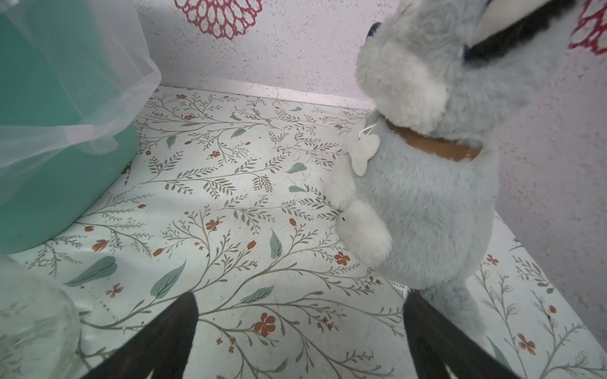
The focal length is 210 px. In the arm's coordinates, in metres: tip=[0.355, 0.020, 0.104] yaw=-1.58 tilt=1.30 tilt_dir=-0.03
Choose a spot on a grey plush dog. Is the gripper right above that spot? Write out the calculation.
Grey plush dog: pixel (456, 61)
Spot straight below the gripper: (289, 358)
Offset right in the picture ≈ 0.070 m
Offset up in the picture ≈ 0.084 m
Picture right, in the arm's axes = (cos(yaw), sin(yaw)) = (cos(-1.58), sin(-1.58)) = (-0.009, -1.000)
Picture up, in the arm's axes = (-sin(yaw), cos(yaw)) = (1.000, -0.009)
Move = offset right * picture right + offset up * picture up = 0.070 * (-0.009, -1.000) + 0.084 * (1.000, -0.009) = (0.083, -0.071) m
Target = tip + move = (0.355, 0.020) + (0.083, -0.071) = (0.438, -0.051) m
Distance to move = sqrt(0.083^2 + (-0.071)^2) = 0.109 m
Lined up (within 0.02 m)? 0.109 >= 0.02, so no
